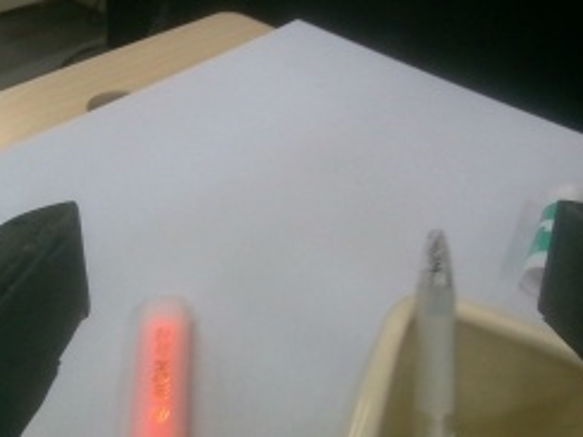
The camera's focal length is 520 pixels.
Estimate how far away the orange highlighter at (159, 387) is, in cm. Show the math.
True span ≈ 2.3 cm
Opposite edges: (137, 387), (190, 389)
Span in the image = sqrt((190 - 137)^2 + (389 - 387)^2) = 53 px
Depth = focal length * true span / span in the image = 520 * 2.3 / 53 = 22.6 cm
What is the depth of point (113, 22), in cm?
157.8
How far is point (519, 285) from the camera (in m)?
0.321
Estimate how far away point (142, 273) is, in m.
0.292
